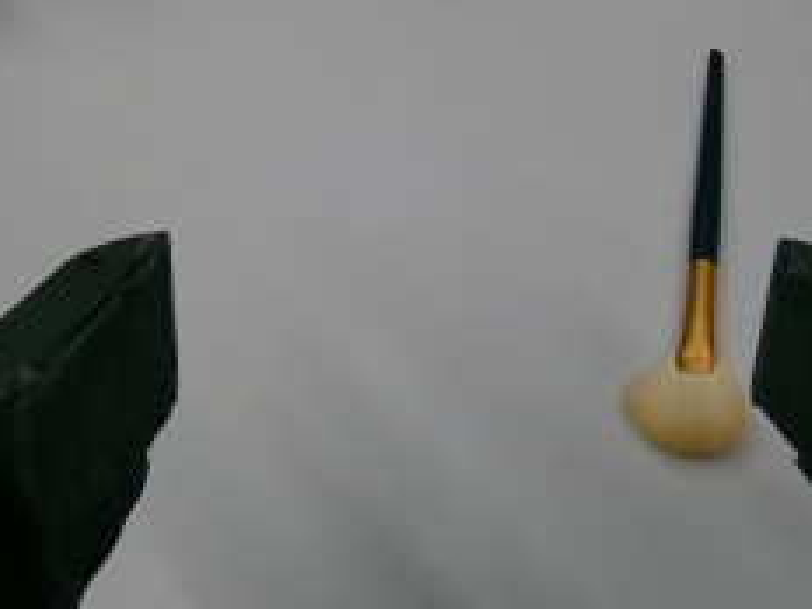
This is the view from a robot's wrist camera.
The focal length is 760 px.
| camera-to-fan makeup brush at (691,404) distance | 17.7 cm |
